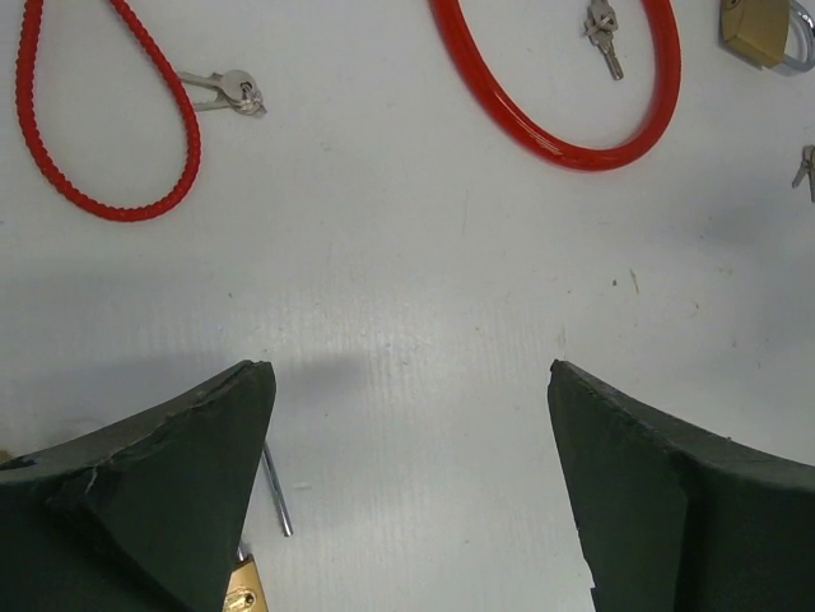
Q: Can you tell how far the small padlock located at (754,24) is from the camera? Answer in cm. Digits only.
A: 34.6
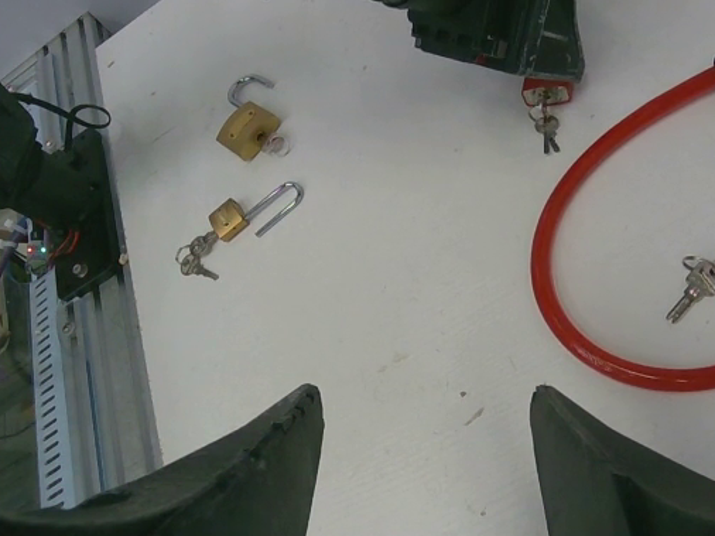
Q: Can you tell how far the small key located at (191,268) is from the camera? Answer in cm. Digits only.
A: 46.4
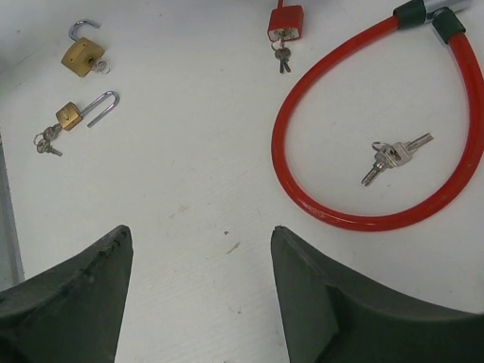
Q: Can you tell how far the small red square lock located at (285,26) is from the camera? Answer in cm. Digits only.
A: 37.8
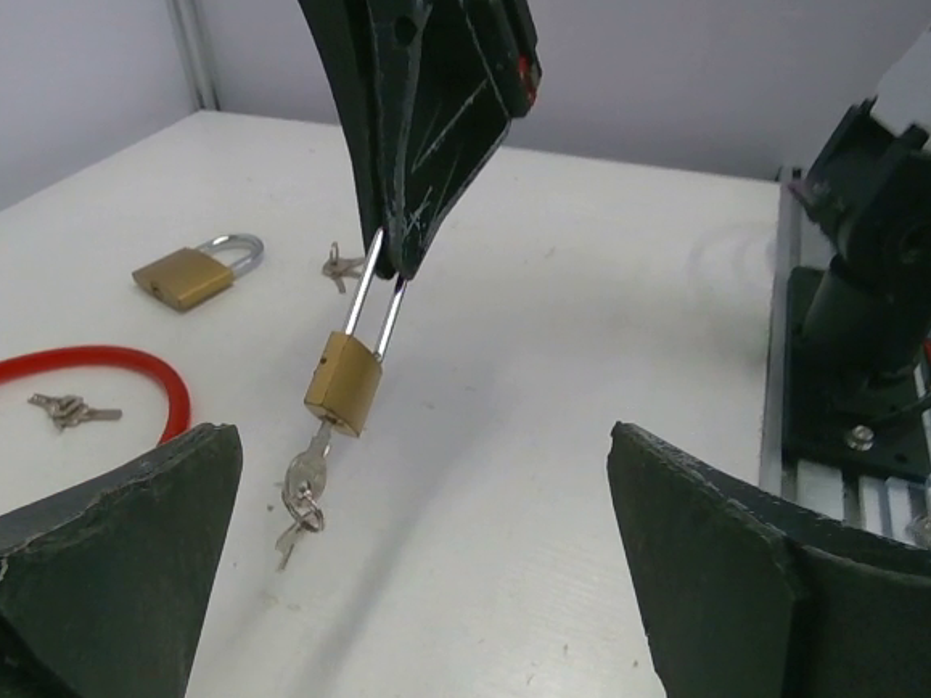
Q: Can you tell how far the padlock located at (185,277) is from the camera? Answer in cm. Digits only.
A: 48.6
